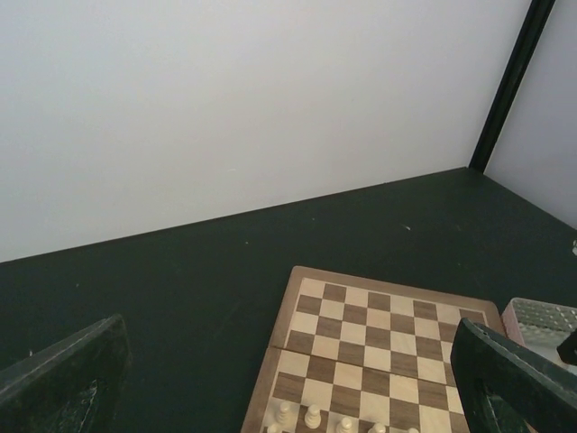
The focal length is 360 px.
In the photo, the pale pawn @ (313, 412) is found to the right of the gripper.
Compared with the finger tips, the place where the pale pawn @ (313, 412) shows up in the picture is lower.
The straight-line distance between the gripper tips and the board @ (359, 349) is 35 cm.
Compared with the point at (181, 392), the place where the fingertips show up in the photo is higher.
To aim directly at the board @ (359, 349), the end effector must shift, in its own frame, down.
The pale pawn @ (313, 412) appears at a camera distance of 33 cm.
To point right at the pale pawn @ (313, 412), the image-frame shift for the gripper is down.
